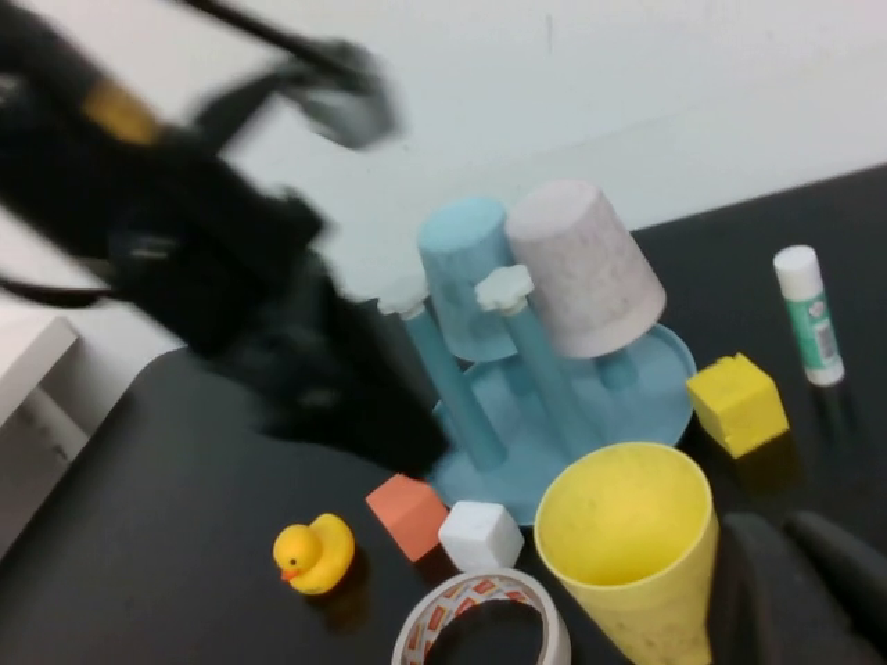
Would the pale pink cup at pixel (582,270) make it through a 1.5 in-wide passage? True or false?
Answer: false
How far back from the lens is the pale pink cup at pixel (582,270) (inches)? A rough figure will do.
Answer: 16 in
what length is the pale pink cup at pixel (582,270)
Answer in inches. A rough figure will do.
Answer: 4 in
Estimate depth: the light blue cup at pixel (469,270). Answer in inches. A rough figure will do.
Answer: 17 in
